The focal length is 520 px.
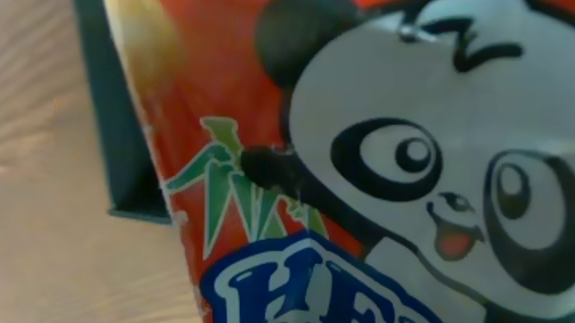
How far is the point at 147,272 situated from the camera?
409mm

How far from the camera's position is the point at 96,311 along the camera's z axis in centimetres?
45.9

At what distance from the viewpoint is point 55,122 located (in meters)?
0.41

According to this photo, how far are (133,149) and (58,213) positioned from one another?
8.36 inches

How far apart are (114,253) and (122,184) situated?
168 mm

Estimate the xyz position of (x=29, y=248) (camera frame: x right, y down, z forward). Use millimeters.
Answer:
(-221, 76, 484)

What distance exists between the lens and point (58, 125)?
41.4 cm

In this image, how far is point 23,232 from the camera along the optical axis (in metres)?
0.48

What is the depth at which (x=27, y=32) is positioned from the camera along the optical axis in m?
0.40

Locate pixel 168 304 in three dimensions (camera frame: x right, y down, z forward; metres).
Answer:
(-0.088, 0.108, 0.406)

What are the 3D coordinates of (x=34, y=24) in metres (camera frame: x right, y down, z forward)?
(-0.176, -0.096, 0.395)

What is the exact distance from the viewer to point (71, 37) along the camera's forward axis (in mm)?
378

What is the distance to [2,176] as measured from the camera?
18.62 inches

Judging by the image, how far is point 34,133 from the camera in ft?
1.42
